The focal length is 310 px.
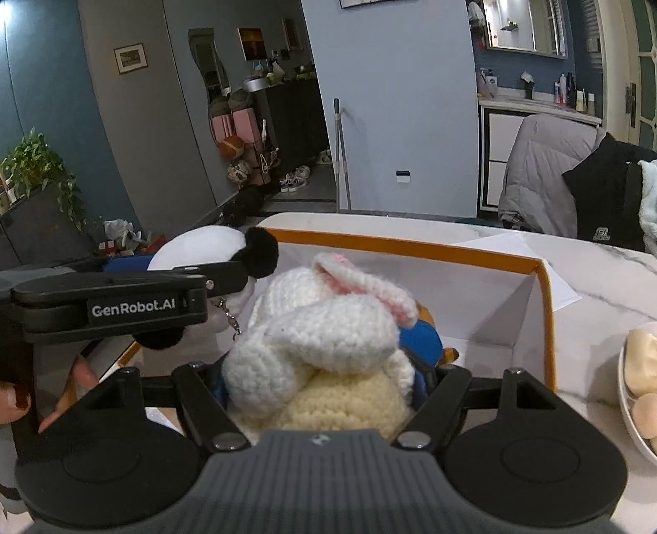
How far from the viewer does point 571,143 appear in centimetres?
59.9

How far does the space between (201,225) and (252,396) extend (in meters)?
2.541

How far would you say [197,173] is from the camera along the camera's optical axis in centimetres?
236.7

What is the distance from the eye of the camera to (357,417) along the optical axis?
8.1 centimetres

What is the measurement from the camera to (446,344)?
1.011 ft

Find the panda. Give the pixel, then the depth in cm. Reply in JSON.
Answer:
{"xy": [211, 243], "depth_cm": 18.3}

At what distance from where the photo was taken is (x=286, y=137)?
112.59 inches

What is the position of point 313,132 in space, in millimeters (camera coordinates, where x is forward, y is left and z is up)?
(3280, 164, 1501)

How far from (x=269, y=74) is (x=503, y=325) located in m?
3.248

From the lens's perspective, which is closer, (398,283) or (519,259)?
(519,259)

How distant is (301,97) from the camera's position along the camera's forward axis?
9.805 feet

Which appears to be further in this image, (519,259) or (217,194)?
(217,194)

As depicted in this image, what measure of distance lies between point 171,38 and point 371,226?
250.2cm

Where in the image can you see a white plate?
[630, 427]

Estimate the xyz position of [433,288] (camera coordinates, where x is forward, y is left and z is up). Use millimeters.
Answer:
(287, -99, -20)

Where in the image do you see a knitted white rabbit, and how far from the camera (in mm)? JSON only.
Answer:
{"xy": [323, 331], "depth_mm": 82}

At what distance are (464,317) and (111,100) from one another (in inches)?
90.50

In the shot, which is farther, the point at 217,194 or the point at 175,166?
the point at 217,194

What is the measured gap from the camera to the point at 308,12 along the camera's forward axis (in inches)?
54.57

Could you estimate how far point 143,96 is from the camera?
5.659 ft
